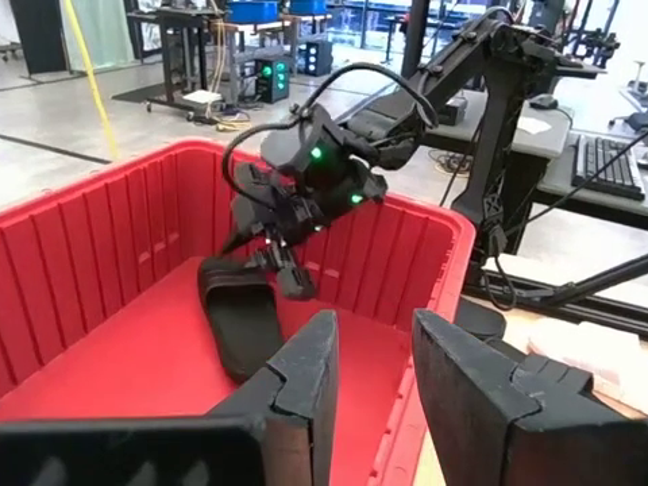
What is the distance between the camera and pixel (394, 135)?
A) 48 centimeters
B) 22 centimeters
-> A
Is distance camera to pixel (415, 146) smaller than 100 centimeters?
A) Yes
B) No
-> A
Can you tell how far pixel (640, 354) is from the camera?
A) 60 centimeters
B) 13 centimeters
C) 28 centimeters
-> A
